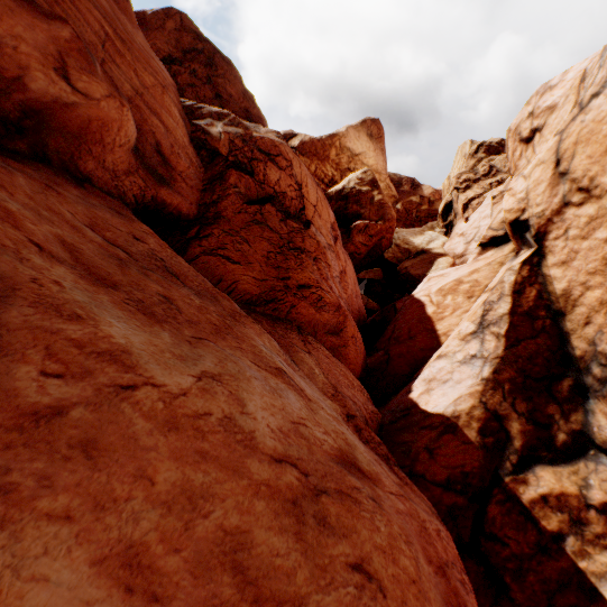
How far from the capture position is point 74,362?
4.56 meters

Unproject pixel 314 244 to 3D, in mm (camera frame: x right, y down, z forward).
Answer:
(650, -3306, 19687)

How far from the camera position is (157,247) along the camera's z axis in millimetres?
9624

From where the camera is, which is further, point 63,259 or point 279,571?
point 63,259

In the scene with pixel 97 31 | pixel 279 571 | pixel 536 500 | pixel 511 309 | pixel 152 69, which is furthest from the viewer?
pixel 152 69

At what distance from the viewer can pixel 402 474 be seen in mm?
9148

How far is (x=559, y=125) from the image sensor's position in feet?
46.6

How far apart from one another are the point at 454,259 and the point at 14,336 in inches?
1556

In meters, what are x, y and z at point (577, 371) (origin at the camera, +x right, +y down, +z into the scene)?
(9.19, 2.28, 11.71)

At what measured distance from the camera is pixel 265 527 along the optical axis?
4.61m

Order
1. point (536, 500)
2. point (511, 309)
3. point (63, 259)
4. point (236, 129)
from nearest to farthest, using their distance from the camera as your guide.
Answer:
point (63, 259) < point (536, 500) < point (511, 309) < point (236, 129)

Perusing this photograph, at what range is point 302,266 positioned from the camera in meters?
16.9

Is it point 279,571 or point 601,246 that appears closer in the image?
point 279,571

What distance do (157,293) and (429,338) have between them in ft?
45.9

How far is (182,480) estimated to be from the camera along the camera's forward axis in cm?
433

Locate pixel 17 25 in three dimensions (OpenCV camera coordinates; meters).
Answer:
(-7.59, -7.42, 9.69)

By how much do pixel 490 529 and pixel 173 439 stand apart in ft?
33.2

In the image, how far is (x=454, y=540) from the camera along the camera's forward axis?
10.0 m

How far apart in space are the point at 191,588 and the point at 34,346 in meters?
3.24

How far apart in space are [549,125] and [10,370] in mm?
19516

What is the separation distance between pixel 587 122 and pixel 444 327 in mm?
9798

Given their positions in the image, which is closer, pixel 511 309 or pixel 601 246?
pixel 601 246

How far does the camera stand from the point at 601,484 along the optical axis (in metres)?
10.3
